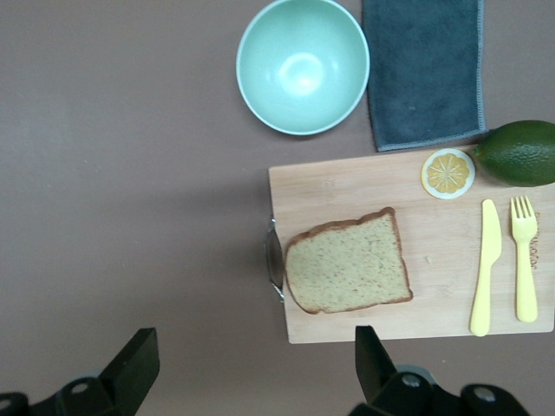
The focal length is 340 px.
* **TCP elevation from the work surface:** 265 millimeters.
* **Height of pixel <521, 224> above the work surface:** 19 millimeters.
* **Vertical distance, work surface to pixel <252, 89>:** 34 millimeters.
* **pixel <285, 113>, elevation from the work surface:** 21 millimeters.
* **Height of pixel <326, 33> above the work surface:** 25 millimeters.
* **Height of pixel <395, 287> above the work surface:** 26 millimeters.
